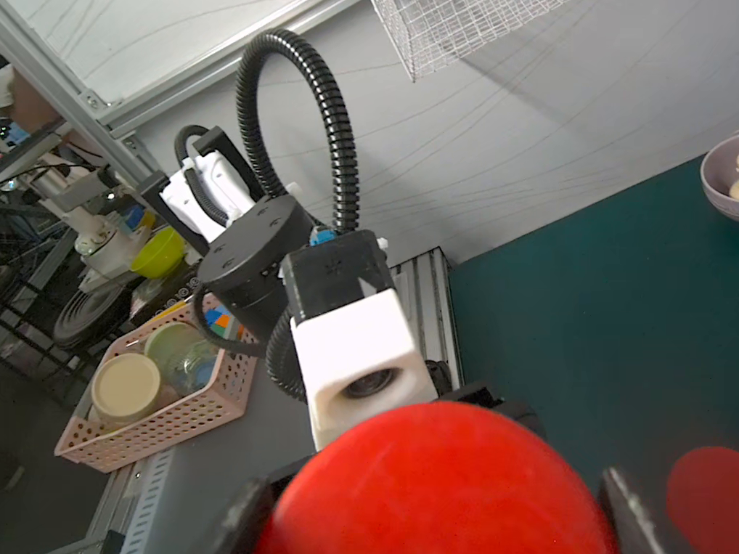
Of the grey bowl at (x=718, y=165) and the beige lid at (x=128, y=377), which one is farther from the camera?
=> The beige lid
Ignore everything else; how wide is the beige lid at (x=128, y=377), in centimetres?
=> 9.6 cm
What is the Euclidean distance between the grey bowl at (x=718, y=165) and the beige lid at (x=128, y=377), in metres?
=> 0.852 m
